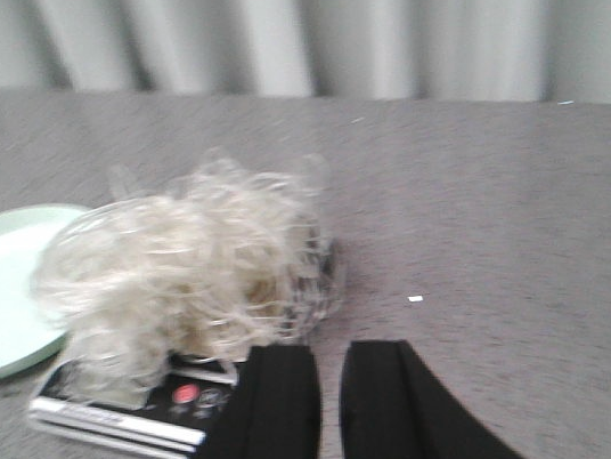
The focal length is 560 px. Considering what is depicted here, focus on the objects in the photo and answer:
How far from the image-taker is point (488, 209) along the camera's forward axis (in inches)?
18.94

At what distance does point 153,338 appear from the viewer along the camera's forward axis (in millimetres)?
339

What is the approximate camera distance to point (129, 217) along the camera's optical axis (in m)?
0.35

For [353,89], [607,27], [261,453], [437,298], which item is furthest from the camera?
[353,89]

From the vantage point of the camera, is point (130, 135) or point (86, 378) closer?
point (86, 378)

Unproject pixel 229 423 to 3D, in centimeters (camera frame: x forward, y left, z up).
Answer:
(8.3, 1.1, -2.8)

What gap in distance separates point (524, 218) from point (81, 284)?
13.56 inches

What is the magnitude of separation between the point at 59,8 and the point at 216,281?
1.723ft

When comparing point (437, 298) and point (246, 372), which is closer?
point (246, 372)

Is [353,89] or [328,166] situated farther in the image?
[353,89]

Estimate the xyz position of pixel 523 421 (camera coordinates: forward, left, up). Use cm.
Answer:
(33.1, -12.9, -11.3)

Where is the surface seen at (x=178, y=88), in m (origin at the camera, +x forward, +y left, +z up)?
(0.729, 0.163, 0.181)

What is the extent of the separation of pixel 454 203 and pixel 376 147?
0.12m

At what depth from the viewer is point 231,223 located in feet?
1.12

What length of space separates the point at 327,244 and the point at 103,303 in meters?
0.19

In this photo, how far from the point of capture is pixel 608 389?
341 mm

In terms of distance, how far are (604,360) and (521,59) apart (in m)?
0.36

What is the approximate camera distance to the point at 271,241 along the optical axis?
13.70 inches

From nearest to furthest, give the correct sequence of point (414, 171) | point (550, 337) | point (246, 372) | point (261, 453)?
point (261, 453) < point (246, 372) < point (550, 337) < point (414, 171)

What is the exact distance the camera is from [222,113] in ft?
2.17

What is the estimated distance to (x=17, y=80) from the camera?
0.80 metres

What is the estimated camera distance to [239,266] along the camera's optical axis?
34.4cm

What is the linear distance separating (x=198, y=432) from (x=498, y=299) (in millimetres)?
225
